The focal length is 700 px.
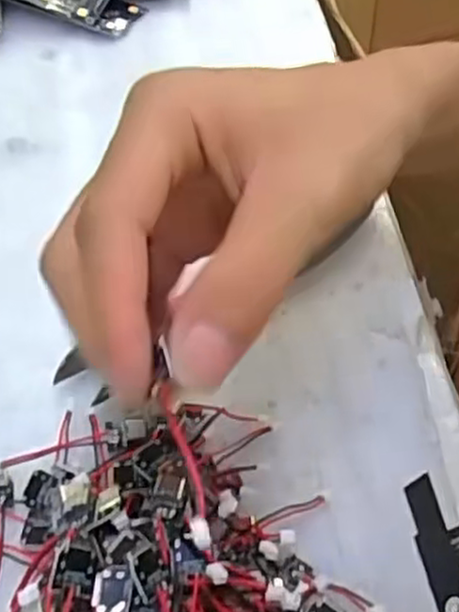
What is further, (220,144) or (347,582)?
(347,582)

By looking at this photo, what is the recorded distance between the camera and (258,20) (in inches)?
18.09

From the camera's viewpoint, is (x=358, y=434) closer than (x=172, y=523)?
No

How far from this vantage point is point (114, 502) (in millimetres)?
220

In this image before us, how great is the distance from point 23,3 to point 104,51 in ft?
0.201

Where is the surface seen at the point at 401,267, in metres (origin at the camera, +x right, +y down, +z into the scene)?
(0.076, -0.017, 0.309)

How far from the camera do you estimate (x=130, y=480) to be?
0.229 m

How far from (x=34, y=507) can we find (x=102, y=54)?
272 millimetres

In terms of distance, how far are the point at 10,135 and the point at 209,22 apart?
16.4 cm

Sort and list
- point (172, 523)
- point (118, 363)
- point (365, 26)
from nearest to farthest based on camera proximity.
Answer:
point (118, 363) → point (172, 523) → point (365, 26)

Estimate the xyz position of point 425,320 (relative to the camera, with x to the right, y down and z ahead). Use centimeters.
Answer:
(8.2, 0.6, 29.2)

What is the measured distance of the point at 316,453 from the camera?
0.849 feet

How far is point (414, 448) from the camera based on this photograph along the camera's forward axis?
26.0 cm

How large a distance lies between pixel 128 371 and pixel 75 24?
1.028ft

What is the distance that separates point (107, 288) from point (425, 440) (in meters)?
0.144

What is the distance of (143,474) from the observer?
22.9 cm

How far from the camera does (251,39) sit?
463 mm

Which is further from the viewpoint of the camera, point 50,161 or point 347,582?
point 50,161

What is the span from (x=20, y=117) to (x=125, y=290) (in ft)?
0.763

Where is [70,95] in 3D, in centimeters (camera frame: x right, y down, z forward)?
(-8.9, -11.7, 38.6)

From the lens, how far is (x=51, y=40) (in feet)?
1.360

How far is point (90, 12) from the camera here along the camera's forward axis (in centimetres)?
41.9

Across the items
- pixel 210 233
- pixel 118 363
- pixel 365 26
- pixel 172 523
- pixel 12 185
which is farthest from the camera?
pixel 365 26
